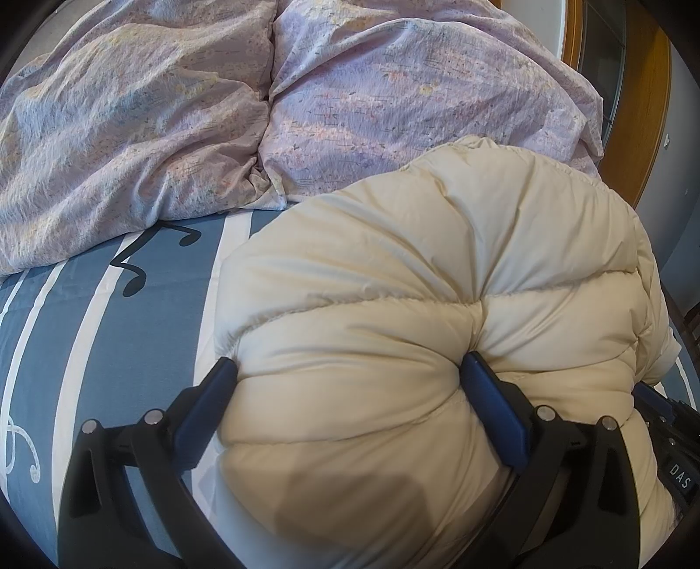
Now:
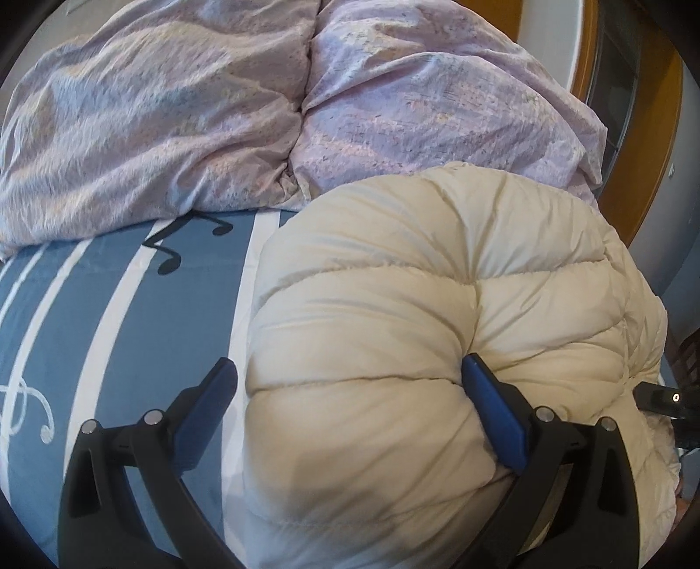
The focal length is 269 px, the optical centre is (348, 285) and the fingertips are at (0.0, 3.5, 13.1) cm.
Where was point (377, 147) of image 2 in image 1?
[354, 128]
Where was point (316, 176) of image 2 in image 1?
[288, 167]
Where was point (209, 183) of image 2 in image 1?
[171, 189]
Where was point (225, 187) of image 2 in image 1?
[189, 191]
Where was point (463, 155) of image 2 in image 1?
[453, 129]
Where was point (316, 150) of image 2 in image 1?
[285, 139]
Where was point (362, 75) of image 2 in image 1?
[330, 49]
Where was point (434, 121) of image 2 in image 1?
[417, 92]
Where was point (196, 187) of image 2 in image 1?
[159, 195]
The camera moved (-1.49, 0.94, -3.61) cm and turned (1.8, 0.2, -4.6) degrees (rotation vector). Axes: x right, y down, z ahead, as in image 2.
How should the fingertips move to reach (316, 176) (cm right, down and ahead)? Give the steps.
Match in image 1: (288, 167)
Lens distortion: too large to triangulate
Estimated depth: about 28.1 cm
Right of the camera: about -3.6 cm
Down from the camera: about -12.2 cm
Offset = (right, down, depth) - fingertips = (-3.6, -12.2, 28.1) - (0.0, 3.5, 13.1) = (-3.6, -15.7, 15.0) cm
Would closing now pinch that exact spot? no
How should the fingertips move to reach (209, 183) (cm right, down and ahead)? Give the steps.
Match in image 1: (171, 189)
Lens distortion: too large to triangulate
Estimated depth: about 24.3 cm
Right of the camera: about -14.8 cm
Down from the camera: about -10.8 cm
Offset = (right, down, depth) - fingertips = (-14.8, -10.8, 24.3) - (0.0, 3.5, 13.1) = (-14.8, -14.3, 11.2) cm
Would closing now pinch that exact spot? no
